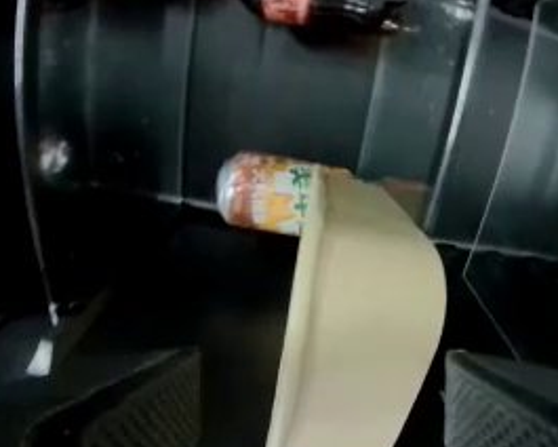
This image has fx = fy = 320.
Input: The spot at 260,264 or the orange can at 268,192, which one's closer?
Output: The orange can at 268,192
Input: What is the true 3D distance from the spot at 222,83 to the orange can at 268,192? I need it in cm.
Output: 15.6 cm
Input: In this picture, how far from the camera is the spot at 439,239? I need it in cm.
Output: 37.0 cm
